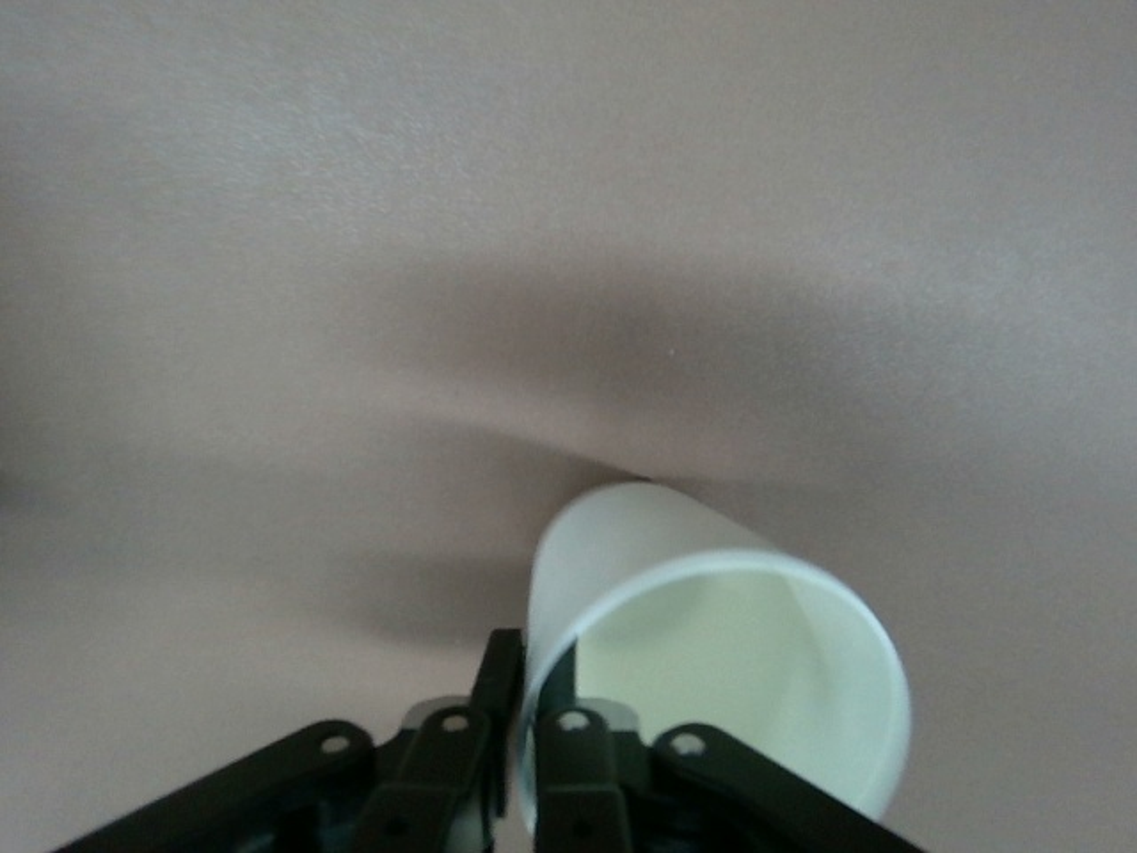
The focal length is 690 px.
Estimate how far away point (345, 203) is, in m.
0.181
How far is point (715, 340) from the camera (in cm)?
19.9
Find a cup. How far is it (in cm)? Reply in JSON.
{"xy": [697, 622], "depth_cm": 22.1}
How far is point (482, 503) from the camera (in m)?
0.207
